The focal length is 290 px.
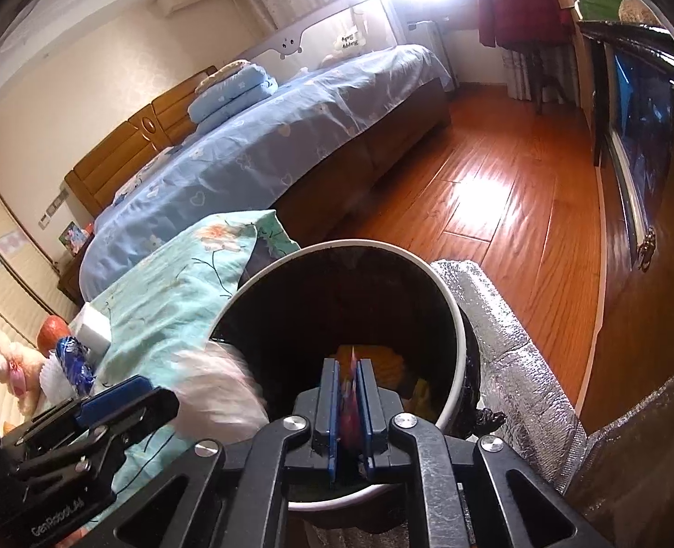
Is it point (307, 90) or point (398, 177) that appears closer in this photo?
point (307, 90)

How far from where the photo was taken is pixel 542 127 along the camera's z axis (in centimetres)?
110.1

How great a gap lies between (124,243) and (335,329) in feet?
1.80

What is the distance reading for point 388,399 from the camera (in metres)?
0.09

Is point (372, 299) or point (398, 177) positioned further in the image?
point (398, 177)

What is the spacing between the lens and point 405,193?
1.07 m

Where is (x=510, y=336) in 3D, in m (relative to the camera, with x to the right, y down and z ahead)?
(0.247, 0.086, 0.343)

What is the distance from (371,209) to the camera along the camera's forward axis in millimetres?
1066

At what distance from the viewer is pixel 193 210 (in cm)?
59.6

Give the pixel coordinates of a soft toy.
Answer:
(10, 364)

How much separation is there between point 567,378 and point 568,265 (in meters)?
0.33

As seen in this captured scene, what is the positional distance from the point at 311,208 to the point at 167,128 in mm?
2183

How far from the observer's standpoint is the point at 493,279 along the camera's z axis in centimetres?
66.7

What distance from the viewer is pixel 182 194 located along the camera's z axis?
57.9 centimetres

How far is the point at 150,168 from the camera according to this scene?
68.46 inches

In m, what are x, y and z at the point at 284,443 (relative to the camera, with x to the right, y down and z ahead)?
(-0.014, 0.046, 0.067)

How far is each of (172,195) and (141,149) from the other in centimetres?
210.5

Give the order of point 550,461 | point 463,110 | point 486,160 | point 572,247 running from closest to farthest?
1. point 550,461
2. point 572,247
3. point 486,160
4. point 463,110
